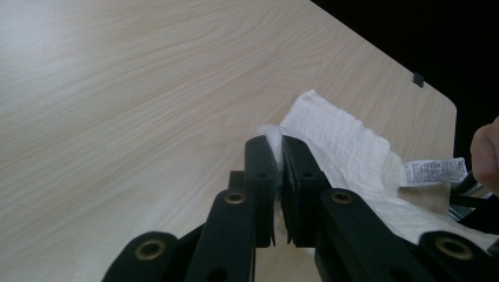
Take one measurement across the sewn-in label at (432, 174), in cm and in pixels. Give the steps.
Actual span ~ 2.6 cm
Edges: (432, 160), (433, 184)
Span in the image = sqrt((433 - 432)**2 + (184 - 160)**2) = 24 px
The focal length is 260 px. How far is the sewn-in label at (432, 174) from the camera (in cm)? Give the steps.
Distance = focal length * actual span / span in the image = 260 * 2.6 / 24 = 28.2 cm
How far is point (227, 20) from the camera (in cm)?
37.3
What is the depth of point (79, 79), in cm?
22.7
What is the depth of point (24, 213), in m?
0.158
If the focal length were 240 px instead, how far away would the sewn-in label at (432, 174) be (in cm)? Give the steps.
Distance = focal length * actual span / span in the image = 240 * 2.6 / 24 = 26.0 cm
